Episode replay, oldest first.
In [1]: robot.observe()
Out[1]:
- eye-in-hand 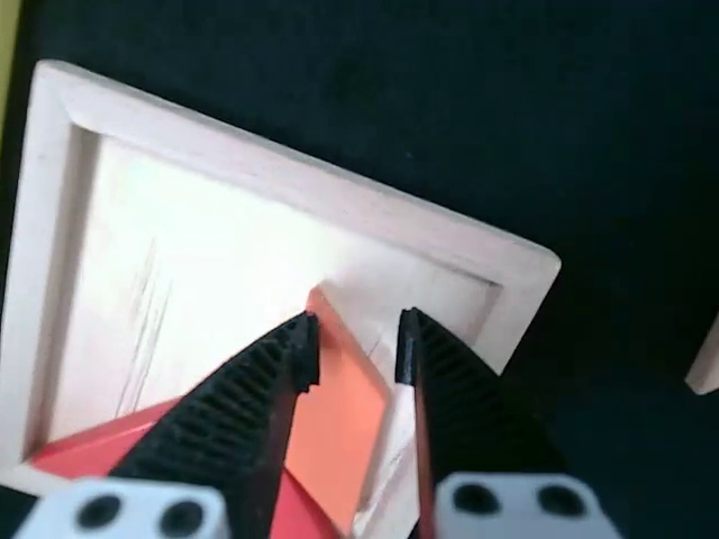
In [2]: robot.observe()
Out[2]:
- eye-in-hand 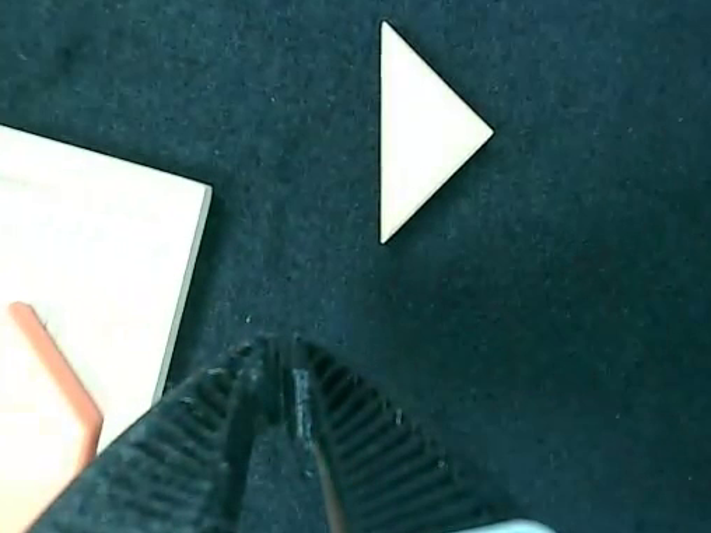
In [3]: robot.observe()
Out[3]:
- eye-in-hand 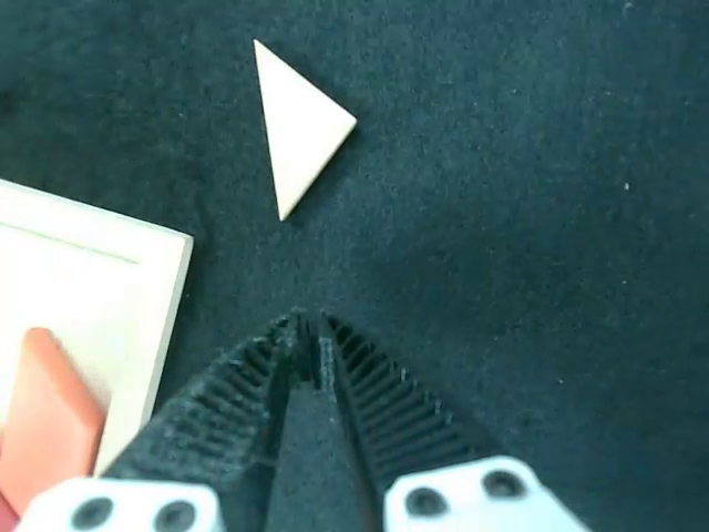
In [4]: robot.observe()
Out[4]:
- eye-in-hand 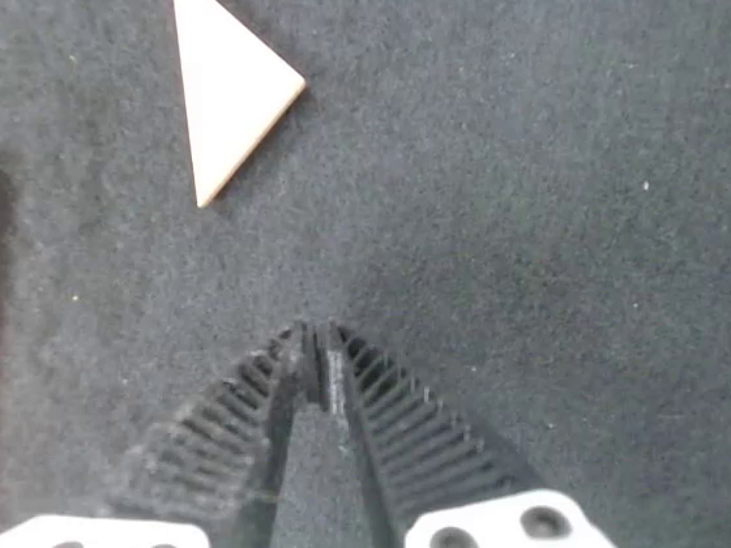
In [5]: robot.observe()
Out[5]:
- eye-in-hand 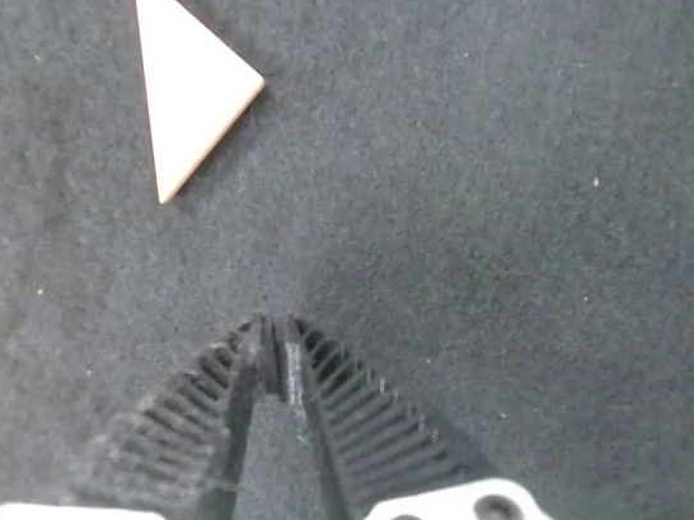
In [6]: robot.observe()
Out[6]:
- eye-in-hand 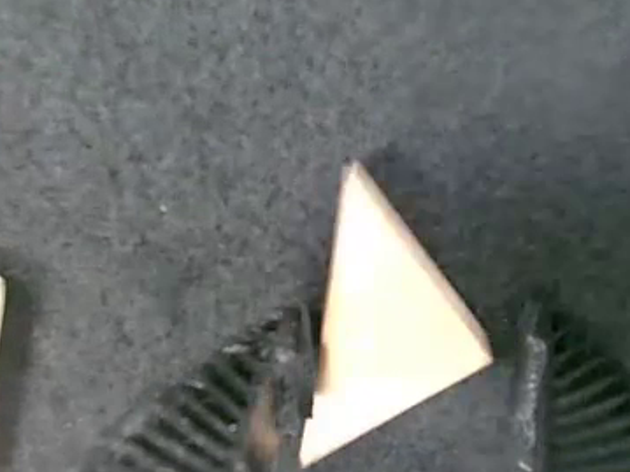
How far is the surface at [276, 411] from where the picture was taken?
0.114 m
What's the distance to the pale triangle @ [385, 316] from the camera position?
0.112 m
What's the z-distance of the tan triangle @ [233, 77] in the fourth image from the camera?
0.120 m
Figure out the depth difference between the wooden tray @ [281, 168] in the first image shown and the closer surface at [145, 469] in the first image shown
0.034 m
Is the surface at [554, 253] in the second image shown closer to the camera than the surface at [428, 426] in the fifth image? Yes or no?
no
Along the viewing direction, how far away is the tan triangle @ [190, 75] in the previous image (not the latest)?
0.119 m
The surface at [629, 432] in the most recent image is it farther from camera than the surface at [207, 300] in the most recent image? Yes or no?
no
